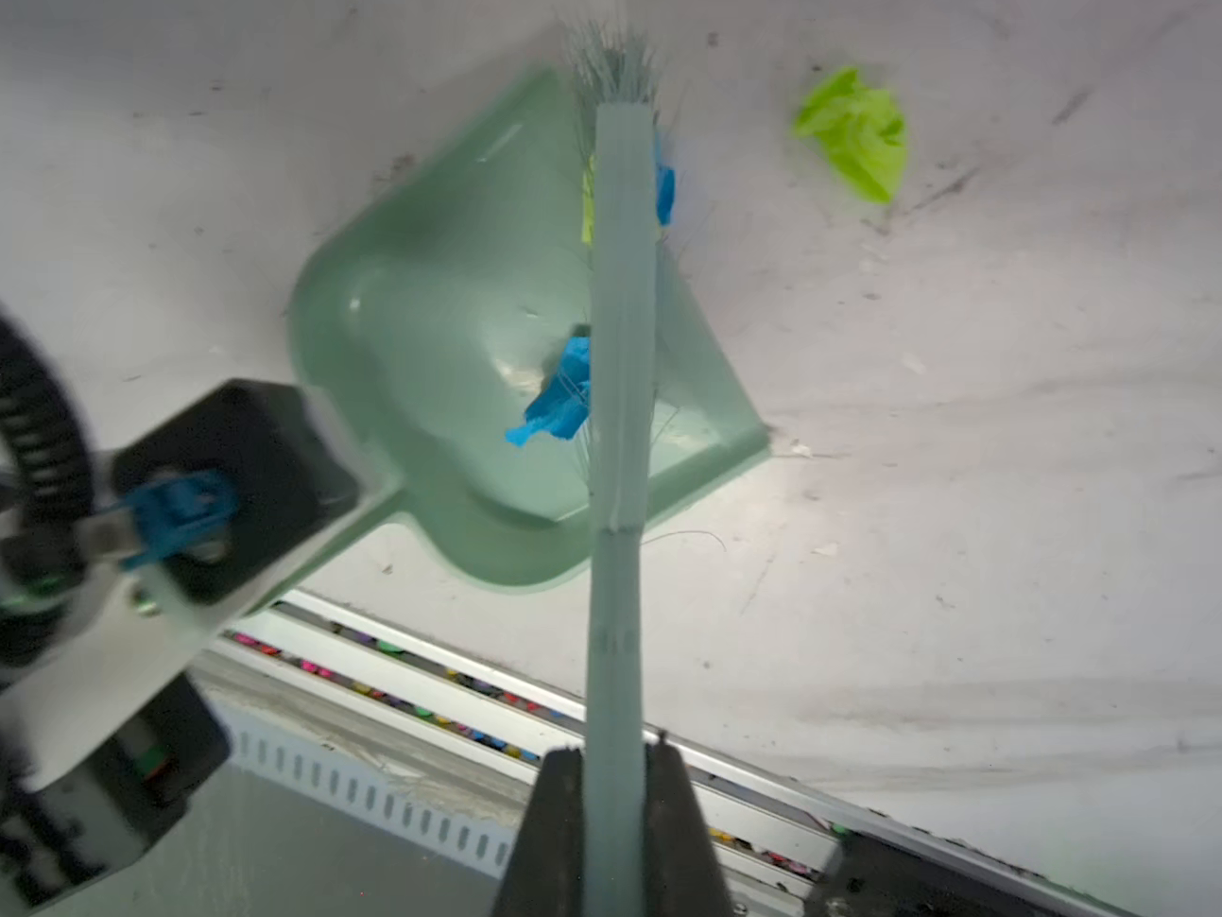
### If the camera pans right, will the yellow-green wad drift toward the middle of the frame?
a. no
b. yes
b. yes

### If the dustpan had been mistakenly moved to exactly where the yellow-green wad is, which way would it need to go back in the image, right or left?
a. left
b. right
a. left

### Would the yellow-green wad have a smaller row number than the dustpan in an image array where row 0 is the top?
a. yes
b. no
a. yes

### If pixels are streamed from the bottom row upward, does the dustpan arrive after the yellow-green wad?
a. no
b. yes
a. no

